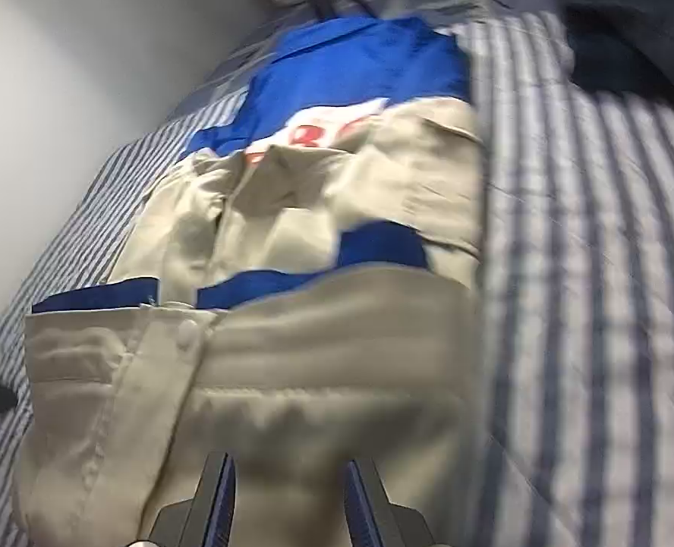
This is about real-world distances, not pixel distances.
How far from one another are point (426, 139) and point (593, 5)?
0.616 ft

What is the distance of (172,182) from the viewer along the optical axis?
0.332m

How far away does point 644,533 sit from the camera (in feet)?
0.385

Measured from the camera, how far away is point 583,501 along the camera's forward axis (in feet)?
0.446

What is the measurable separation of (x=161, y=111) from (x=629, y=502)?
0.950 meters

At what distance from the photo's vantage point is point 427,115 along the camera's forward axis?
31.4 centimetres

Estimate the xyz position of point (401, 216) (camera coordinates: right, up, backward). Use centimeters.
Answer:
(3.6, 3.2, -25.5)

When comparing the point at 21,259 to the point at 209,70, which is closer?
the point at 21,259

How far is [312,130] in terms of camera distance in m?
0.371

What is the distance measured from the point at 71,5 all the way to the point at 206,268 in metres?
0.771

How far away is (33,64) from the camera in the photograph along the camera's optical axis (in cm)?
62.2

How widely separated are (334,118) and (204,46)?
2.484 feet

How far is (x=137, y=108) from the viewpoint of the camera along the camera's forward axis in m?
0.810

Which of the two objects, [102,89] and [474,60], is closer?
[474,60]

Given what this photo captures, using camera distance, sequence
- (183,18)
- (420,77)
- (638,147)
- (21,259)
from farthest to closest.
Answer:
(183,18) > (21,259) > (420,77) > (638,147)

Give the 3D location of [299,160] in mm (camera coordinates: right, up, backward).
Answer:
(-24, 78, -315)

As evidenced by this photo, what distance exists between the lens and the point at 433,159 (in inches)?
11.05

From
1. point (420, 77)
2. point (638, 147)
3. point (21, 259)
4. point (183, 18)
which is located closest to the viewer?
point (638, 147)

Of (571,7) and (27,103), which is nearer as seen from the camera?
(571,7)

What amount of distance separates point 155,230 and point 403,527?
0.870 feet

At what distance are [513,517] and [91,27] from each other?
0.952 meters

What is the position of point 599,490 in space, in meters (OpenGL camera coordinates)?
(0.098, -0.073, -0.136)

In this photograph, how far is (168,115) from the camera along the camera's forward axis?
0.866 m
